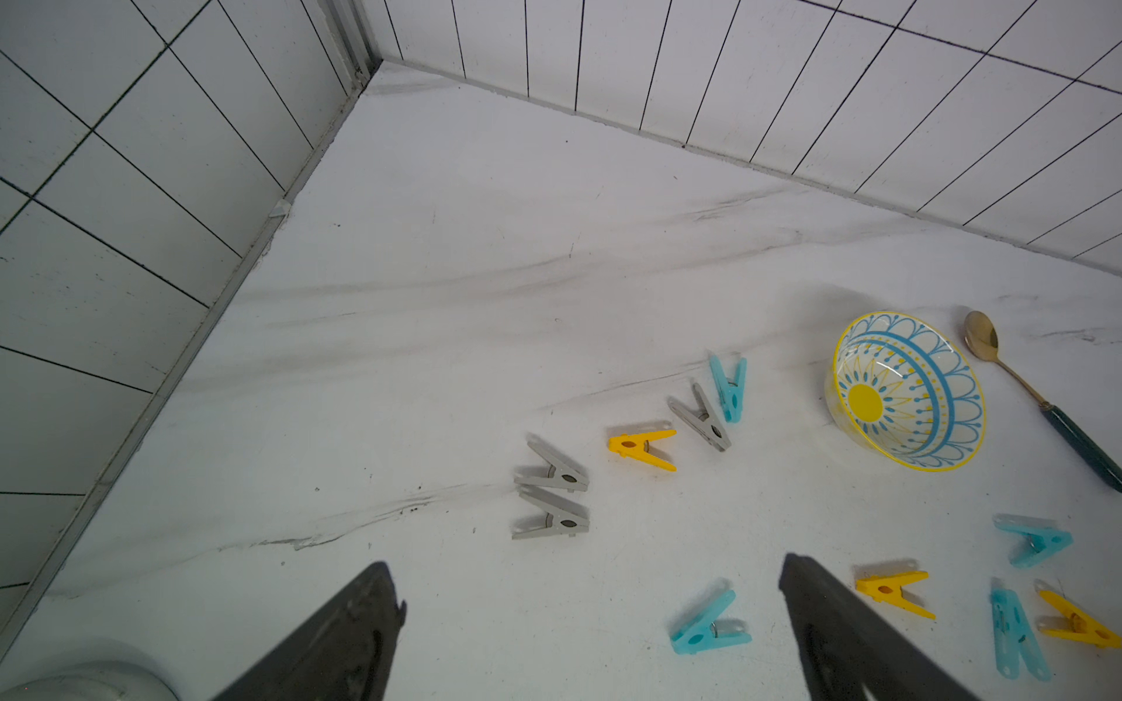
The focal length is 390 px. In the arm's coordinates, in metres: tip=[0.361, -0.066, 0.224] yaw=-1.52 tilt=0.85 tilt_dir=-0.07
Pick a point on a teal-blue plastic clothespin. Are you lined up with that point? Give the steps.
Teal-blue plastic clothespin: pixel (730, 390)
Where the gripper would land if lowered straight down: (541, 536)
Error right in the picture ≈ 0.158 m
Error up in the picture ≈ 0.105 m
Picture right, in the arm's axes = (cos(yaw), sin(yaw)) = (cos(-1.52), sin(-1.52)) = (0.051, -0.999)
Picture up, in the arm's axes = (-sin(yaw), cos(yaw)) = (0.999, 0.051)
Move = error right × picture right + error up × picture up = 0.158 × (0.051, -0.999) + 0.105 × (0.999, 0.051) = (0.113, -0.152) m
Target = tip + move = (0.361, -0.066) + (0.113, -0.152) = (0.474, -0.218) m
Distance to move = √(0.113² + (-0.152)²) = 0.189 m
Lined up (within 0.02 m)? 0.189 ≥ 0.02, so no
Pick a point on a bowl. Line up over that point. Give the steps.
Bowl: pixel (906, 402)
Where the gripper would land if lowered straight down: (541, 536)
Error right in the picture ≈ 0.313 m
Error up in the picture ≈ 0.097 m
Picture right, in the arm's axes = (cos(yaw), sin(yaw)) = (cos(-1.52), sin(-1.52)) = (0.051, -0.999)
Picture up, in the arm's axes = (-sin(yaw), cos(yaw)) = (0.999, 0.051)
Move = error right × picture right + error up × picture up = 0.313 × (0.051, -0.999) + 0.097 × (0.999, 0.051) = (0.113, -0.308) m
Target = tip + move = (0.361, -0.066) + (0.113, -0.308) = (0.474, -0.374) m
Distance to move = √(0.113² + (-0.308)²) = 0.328 m
Lined up before the move (within 0.02 m)? 0.328 ≥ 0.02, so no
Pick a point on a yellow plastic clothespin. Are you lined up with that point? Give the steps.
Yellow plastic clothespin: pixel (633, 446)
Where the gripper would land if lowered straight down: (541, 536)
Error right in the picture ≈ 0.070 m
Error up in the picture ≈ 0.060 m
Picture right, in the arm's axes = (cos(yaw), sin(yaw)) = (cos(-1.52), sin(-1.52)) = (0.051, -0.999)
Picture up, in the arm's axes = (-sin(yaw), cos(yaw)) = (0.999, 0.051)
Move = error right × picture right + error up × picture up = 0.070 × (0.051, -0.999) + 0.060 × (0.999, 0.051) = (0.064, -0.067) m
Target = tip + move = (0.361, -0.066) + (0.064, -0.067) = (0.425, -0.133) m
Distance to move = √(0.064² + (-0.067)²) = 0.093 m
Lined up (within 0.02 m)? 0.093 ≥ 0.02, so no
